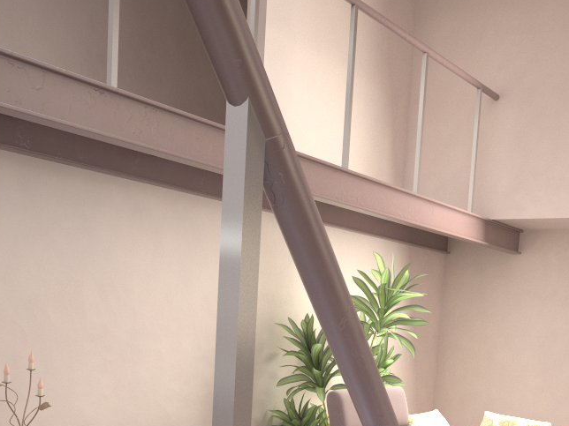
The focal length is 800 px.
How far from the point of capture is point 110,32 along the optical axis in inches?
142

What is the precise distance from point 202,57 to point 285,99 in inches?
83.0

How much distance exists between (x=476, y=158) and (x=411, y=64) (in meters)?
1.22

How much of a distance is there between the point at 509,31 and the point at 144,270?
3719 mm

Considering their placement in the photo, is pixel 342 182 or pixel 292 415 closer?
pixel 342 182

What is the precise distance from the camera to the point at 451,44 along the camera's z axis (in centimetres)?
699

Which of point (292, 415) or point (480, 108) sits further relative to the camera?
point (480, 108)

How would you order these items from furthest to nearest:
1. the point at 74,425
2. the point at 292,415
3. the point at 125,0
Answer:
the point at 125,0
the point at 292,415
the point at 74,425

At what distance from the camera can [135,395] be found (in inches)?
176

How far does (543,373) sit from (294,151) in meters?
6.35

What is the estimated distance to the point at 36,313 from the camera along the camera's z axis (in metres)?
4.02

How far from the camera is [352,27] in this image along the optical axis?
16.5ft

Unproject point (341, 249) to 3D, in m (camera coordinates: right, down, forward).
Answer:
(0.43, 0.27, 6.12)

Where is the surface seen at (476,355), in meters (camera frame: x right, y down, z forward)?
(1.74, 1.26, 7.11)

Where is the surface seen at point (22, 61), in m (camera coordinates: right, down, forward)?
(-0.95, -0.53, 3.24)

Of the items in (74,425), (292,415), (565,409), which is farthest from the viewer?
(565,409)

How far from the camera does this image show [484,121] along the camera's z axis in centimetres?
669

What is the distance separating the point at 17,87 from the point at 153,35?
4.15m

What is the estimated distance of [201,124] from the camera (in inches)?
157

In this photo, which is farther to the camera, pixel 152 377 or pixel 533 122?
pixel 533 122

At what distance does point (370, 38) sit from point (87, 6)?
2.15 m

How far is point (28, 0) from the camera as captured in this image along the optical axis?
633cm

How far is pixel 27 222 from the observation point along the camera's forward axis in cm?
403
